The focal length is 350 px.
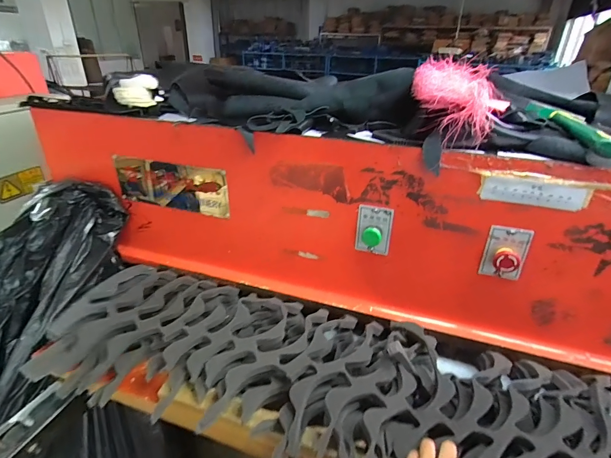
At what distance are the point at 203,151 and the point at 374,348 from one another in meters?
0.498

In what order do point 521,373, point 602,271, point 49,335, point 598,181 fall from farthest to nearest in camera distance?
point 49,335, point 521,373, point 602,271, point 598,181

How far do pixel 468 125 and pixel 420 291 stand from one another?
0.332 meters

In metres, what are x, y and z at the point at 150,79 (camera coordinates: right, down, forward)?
(-0.321, -0.311, 0.736)

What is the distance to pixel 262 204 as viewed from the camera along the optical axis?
2.282 feet

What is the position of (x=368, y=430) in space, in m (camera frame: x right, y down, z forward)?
(0.085, 0.270, 0.475)

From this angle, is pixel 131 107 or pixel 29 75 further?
pixel 29 75

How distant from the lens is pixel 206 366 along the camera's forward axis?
578mm

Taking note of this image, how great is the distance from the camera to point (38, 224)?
2.420ft

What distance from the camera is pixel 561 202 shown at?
48.5 centimetres

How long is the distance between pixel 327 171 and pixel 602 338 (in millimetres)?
537

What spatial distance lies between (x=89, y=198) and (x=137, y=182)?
0.340 ft

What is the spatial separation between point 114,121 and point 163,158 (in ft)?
0.375

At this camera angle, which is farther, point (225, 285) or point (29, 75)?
point (29, 75)

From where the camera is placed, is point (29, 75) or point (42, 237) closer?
point (42, 237)

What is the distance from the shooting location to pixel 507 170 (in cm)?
49.1

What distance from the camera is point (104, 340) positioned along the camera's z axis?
0.654m

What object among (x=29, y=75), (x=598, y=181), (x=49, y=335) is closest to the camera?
(x=598, y=181)

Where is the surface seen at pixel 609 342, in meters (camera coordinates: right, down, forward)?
(0.508, 0.190, 0.592)

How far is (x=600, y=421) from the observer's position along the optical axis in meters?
0.504

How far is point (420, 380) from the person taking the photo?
1.954 ft

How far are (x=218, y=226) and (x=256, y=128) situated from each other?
0.777 ft

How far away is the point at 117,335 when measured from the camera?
66.2 cm
